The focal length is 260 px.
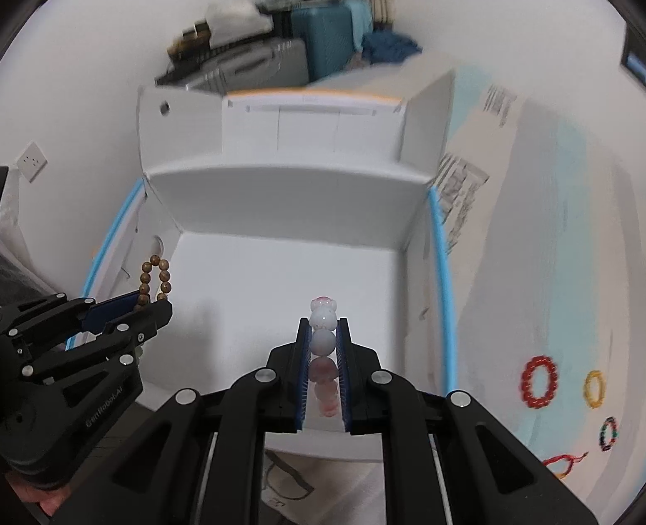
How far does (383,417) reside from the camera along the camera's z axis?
60 mm

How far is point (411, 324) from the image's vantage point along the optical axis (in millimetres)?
250

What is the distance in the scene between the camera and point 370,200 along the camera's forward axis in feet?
0.84

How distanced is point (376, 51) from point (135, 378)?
1094 mm

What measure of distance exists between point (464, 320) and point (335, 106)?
0.39 meters

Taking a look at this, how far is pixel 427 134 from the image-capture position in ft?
0.83

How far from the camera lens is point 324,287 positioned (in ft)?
0.99

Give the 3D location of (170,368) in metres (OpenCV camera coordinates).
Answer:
(-0.183, 0.127, 0.251)

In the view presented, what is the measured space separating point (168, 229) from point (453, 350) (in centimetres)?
36.8

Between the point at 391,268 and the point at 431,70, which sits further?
the point at 431,70

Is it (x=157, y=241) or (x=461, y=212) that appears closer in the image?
(x=157, y=241)

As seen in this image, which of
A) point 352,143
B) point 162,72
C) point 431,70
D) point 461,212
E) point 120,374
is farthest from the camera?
point 431,70

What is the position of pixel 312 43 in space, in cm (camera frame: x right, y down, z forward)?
(-3.5, -70.8, 60.8)

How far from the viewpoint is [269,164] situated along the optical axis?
23.8 cm

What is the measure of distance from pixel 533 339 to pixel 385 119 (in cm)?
42.0

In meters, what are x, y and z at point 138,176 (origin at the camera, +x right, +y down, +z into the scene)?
(-0.625, -0.291, 0.670)

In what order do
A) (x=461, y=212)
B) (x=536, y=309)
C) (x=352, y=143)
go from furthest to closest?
(x=352, y=143)
(x=461, y=212)
(x=536, y=309)

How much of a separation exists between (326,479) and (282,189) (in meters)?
0.31

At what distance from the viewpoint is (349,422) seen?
0.200 ft

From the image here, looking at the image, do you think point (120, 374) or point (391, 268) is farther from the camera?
point (391, 268)

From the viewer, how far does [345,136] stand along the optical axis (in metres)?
0.42

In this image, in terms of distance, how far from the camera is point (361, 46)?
2.374ft

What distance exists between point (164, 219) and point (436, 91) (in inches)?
15.03
